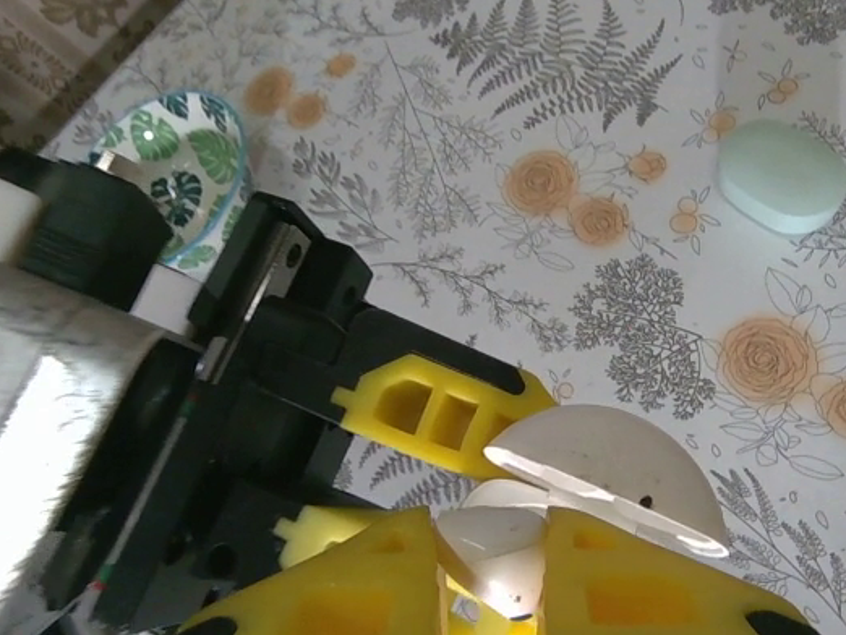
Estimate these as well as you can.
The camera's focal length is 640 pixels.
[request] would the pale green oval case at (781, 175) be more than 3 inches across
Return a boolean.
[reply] False
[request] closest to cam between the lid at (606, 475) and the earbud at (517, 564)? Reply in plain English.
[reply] The earbud is in front.
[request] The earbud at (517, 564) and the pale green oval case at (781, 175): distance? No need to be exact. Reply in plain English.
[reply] Estimated: 10 inches.
